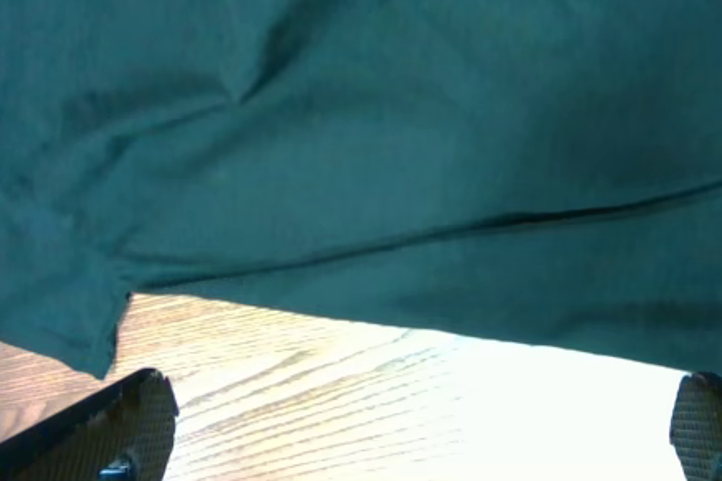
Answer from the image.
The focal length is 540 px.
Q1. Along the approach direction, how far must the gripper still advance to reach the black T-shirt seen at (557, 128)? [centimetres] Number only.
A1. 16.9

Q2. The black T-shirt sits on which side of the fingers, left or right?
A2. right

